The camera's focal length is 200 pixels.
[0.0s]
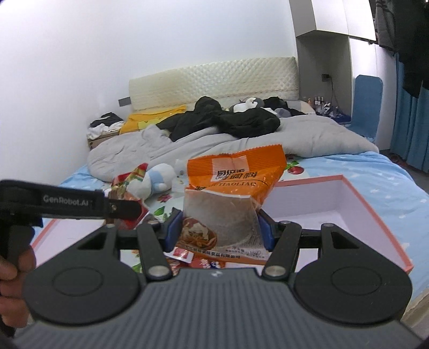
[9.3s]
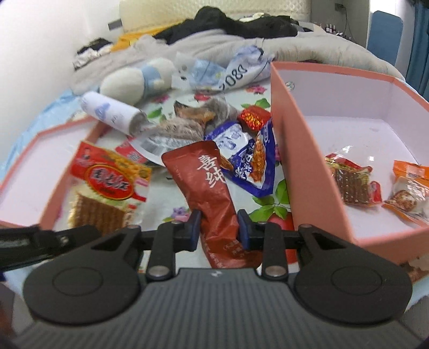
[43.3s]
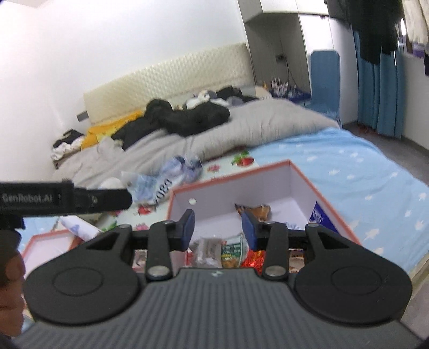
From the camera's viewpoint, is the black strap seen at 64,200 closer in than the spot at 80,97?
yep
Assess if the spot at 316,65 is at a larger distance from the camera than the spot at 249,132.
yep
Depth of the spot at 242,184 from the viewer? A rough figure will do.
0.5 m
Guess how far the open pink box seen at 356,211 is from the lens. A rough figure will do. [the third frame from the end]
0.4 m
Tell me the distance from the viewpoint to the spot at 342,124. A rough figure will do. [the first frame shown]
1.6 m
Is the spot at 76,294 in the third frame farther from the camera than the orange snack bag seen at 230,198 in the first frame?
nope
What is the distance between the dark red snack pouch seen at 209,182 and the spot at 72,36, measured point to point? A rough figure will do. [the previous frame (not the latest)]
2.2 m
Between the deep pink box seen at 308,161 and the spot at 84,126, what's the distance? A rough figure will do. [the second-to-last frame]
0.6 m
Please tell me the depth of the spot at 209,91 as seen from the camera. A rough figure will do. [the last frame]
1.6 m
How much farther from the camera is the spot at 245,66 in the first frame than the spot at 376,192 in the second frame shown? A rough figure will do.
1.6 m
